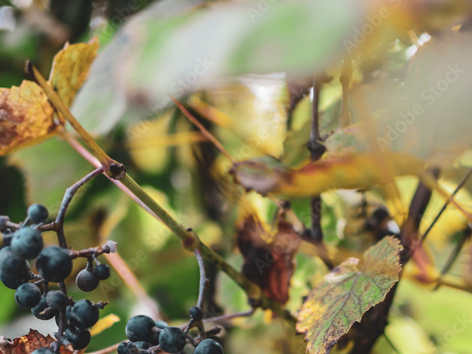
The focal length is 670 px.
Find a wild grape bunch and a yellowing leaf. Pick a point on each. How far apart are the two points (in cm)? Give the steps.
Wild grape bunch: pixel (42, 282), depth ≈ 26.2 cm
Yellowing leaf: pixel (323, 173), depth ≈ 25.8 cm
Difference across the image ≈ 11.7 cm
Depth difference = 26.2 − 25.8 = 0.4 cm
Distance = √(difference across the image² + depth difference²) = √(11.7² + 0.4²) = 11.7 cm
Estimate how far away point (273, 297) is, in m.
0.326
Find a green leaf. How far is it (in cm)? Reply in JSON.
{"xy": [348, 295], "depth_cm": 25.8}
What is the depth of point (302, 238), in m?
0.332
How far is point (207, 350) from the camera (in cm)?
25.3
